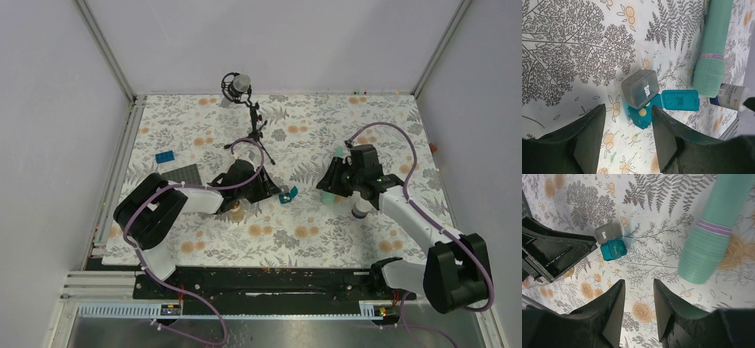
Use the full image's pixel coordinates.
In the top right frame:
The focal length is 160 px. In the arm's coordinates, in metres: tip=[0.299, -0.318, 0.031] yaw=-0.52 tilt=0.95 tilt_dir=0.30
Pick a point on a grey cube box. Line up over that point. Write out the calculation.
Grey cube box: at (639, 89)
Spot straight below the gripper: (614, 103)
Gap right in the picture ~ 0.013 m
Gap up in the picture ~ 0.017 m
Picture right, in the arm's axes = (cos(yaw), sin(yaw)) = (cos(-0.52), sin(-0.52)) = (0.868, -0.497)
Picture up, in the arm's axes = (-sin(yaw), cos(yaw)) = (0.497, 0.868)
Move = gap right * picture right + gap up * picture up = 0.013 * (0.868, -0.497) + 0.017 * (0.497, 0.868) = (0.020, 0.008) m
Target = tip + move = (0.299, -0.318) + (0.020, 0.008) = (0.319, -0.310) m
Length of the move = sqrt(0.020**2 + 0.008**2) = 0.022 m
Lined up to begin with (within 0.02 m)? 0.022 >= 0.02, so no
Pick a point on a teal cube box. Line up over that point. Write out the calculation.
Teal cube box: at (646, 118)
Spot straight below the gripper: (614, 103)
Gap right in the picture ~ 0.027 m
Gap up in the picture ~ -0.019 m
Picture right, in the arm's axes = (cos(yaw), sin(yaw)) = (cos(-0.52), sin(-0.52)) = (0.868, -0.497)
Picture up, in the arm's axes = (-sin(yaw), cos(yaw)) = (0.497, 0.868)
Move = gap right * picture right + gap up * picture up = 0.027 * (0.868, -0.497) + (-0.019) * (0.497, 0.868) = (0.014, -0.030) m
Target = tip + move = (0.299, -0.318) + (0.014, -0.030) = (0.313, -0.348) m
Length of the move = sqrt(0.014**2 + (-0.030)**2) = 0.033 m
Lined up to begin with (within 0.02 m)? 0.033 >= 0.02, so no
